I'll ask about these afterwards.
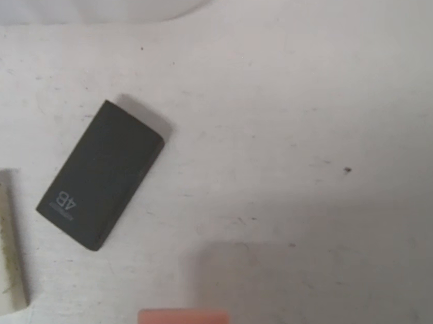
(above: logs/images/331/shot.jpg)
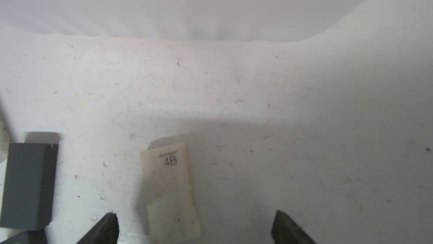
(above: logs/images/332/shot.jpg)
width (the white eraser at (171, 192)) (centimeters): 2.5
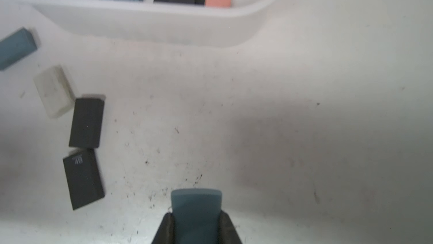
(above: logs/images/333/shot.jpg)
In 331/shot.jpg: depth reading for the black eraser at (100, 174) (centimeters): 12.1
